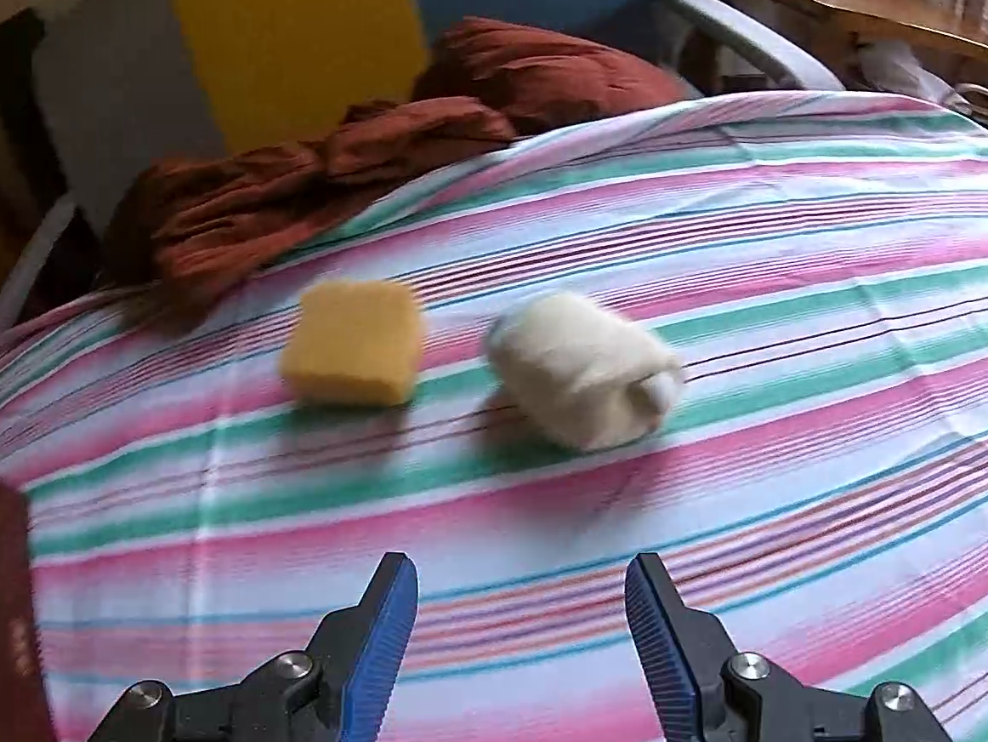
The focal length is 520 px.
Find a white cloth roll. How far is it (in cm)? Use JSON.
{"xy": [583, 382], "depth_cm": 18.5}
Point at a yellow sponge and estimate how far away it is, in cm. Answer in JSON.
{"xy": [354, 355], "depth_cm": 21.7}
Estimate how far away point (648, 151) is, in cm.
31.1
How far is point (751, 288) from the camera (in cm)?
24.4
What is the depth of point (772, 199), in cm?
27.5
